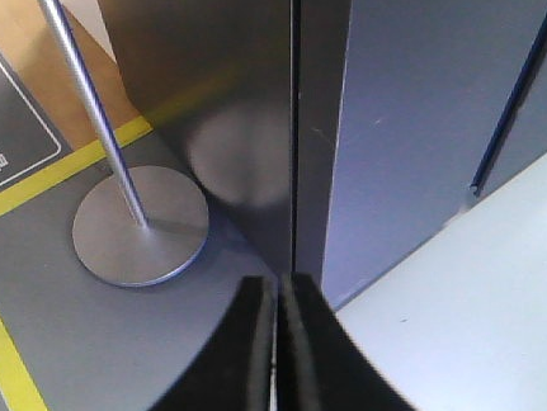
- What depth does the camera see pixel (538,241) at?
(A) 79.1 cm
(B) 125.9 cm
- (B)
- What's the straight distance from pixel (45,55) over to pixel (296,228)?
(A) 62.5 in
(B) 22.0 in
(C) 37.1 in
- (C)
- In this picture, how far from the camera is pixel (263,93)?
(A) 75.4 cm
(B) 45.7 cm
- (A)
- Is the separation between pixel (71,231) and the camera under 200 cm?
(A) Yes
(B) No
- (A)
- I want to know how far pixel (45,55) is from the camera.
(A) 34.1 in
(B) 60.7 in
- (B)
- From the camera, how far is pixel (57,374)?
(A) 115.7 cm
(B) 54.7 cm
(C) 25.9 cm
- (A)
